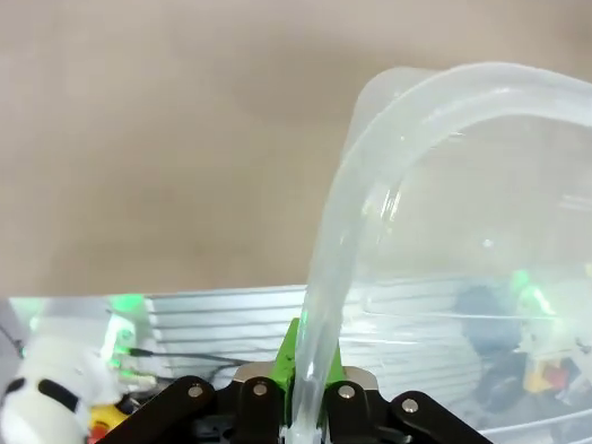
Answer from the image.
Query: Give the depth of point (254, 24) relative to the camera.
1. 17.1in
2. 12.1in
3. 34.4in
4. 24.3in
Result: 2
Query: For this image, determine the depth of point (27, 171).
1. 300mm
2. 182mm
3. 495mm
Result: 1
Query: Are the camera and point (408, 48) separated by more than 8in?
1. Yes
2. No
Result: 1
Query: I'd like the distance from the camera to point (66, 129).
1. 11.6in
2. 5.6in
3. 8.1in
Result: 1
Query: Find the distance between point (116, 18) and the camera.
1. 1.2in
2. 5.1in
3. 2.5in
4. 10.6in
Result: 4
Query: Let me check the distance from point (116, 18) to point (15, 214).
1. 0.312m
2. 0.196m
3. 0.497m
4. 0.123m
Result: 2
